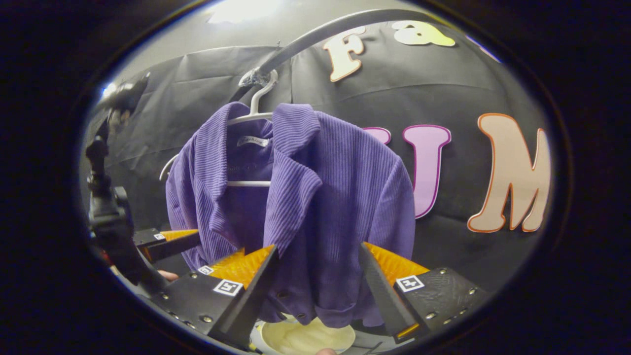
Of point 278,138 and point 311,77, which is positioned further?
point 311,77

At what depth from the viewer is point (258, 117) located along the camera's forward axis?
0.17 m

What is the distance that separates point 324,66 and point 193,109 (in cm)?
65.8

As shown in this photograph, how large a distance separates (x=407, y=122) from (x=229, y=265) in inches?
18.12

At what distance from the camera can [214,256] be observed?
0.16m

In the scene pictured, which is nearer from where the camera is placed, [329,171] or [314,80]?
[329,171]

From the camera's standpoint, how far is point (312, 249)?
176mm

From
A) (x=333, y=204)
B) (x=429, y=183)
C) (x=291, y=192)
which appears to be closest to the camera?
(x=291, y=192)

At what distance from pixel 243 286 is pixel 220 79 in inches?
36.63

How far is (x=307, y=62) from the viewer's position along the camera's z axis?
22.44 inches

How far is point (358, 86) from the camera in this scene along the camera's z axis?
427 mm

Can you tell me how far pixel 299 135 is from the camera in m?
0.14

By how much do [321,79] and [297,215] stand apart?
65.2cm

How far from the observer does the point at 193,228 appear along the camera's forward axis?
187 mm

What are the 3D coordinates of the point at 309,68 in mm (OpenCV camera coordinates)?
(-32, -605, 568)

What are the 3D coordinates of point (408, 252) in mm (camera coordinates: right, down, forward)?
(129, 113, 172)

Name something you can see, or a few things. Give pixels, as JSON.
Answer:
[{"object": "single purple corduroy jacket", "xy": [315, 197]}, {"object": "dark curved rail", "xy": [315, 37]}]

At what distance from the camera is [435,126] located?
0.27 m
